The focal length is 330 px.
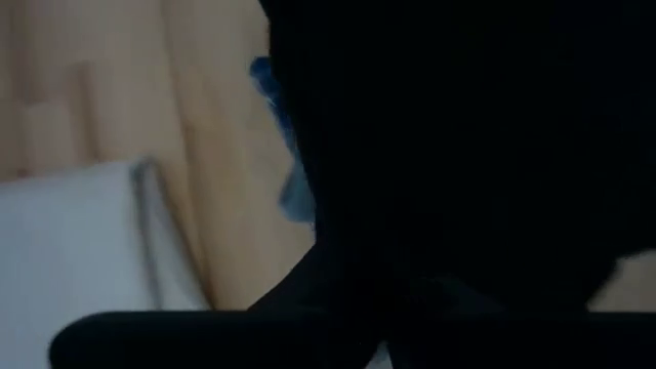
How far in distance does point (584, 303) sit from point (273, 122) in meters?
0.26

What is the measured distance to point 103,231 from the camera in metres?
0.23

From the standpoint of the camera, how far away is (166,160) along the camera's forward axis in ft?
0.88

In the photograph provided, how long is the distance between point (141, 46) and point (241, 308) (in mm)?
228

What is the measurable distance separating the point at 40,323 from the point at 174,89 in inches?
7.80

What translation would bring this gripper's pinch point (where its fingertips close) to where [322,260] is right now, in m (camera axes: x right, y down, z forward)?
(-0.012, -0.002, -0.031)

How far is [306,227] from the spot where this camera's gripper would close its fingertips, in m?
0.15

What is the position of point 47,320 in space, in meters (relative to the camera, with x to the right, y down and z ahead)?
(-0.203, 0.095, 0.236)

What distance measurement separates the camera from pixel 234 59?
26.5cm

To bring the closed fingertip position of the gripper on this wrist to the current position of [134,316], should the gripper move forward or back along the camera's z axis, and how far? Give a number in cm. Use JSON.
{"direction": "back", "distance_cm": 7.5}

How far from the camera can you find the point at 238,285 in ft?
0.85

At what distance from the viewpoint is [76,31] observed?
0.908 feet

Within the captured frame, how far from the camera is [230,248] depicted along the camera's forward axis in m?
0.26

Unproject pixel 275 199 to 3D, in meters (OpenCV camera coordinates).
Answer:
(-0.043, 0.009, 0.259)

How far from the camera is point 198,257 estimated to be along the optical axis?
0.26 meters

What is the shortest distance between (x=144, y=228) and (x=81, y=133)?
0.11m

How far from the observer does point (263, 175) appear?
26.0 centimetres

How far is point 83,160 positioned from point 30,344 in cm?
14.1

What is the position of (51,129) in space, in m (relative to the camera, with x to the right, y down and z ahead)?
(-0.235, -0.049, 0.277)

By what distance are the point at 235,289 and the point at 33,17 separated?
0.942 ft

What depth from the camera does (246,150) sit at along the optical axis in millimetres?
262

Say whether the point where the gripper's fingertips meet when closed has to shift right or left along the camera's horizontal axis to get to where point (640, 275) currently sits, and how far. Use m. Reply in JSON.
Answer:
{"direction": "right", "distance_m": 0.205}
